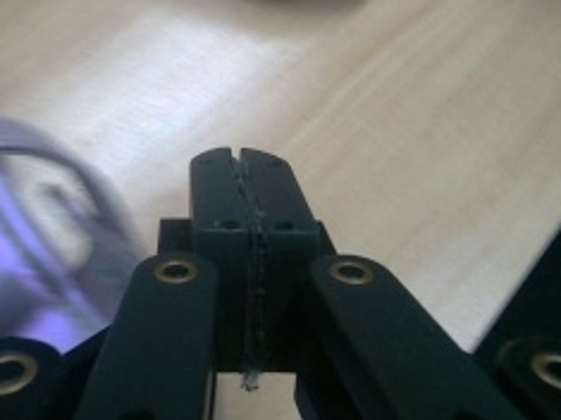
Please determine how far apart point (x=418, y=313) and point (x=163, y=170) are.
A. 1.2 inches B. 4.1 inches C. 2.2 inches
B. 4.1 inches
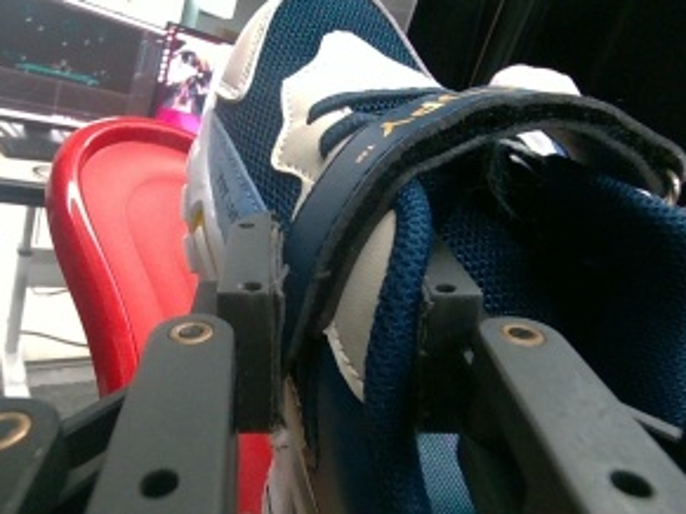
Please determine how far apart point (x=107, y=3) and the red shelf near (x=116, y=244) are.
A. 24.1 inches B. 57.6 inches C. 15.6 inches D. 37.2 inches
B. 57.6 inches
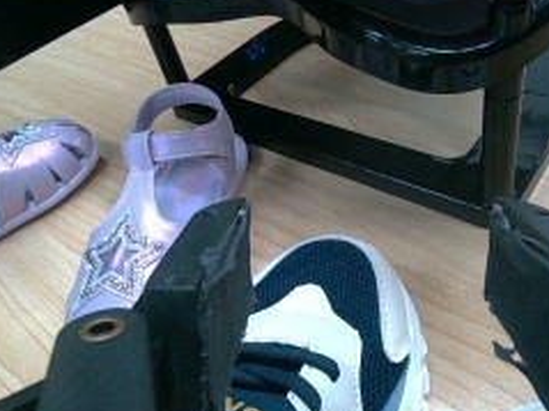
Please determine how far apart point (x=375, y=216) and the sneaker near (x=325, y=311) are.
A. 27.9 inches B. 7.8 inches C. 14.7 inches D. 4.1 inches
D. 4.1 inches
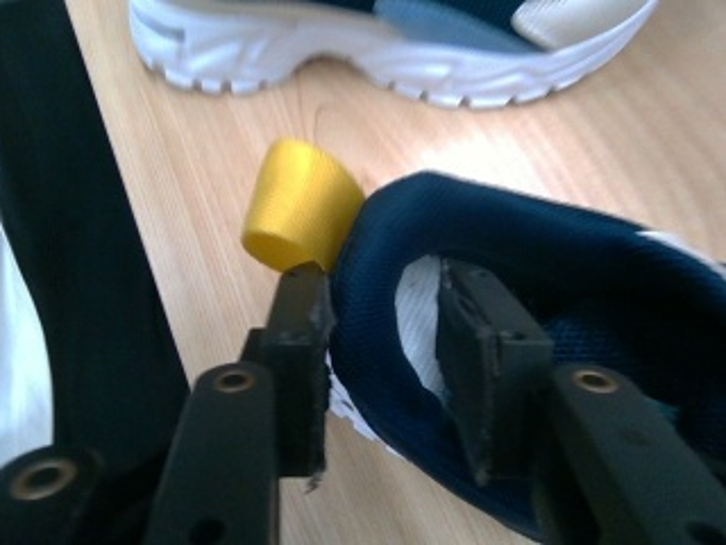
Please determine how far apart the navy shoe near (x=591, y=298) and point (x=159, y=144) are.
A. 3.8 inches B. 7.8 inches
B. 7.8 inches
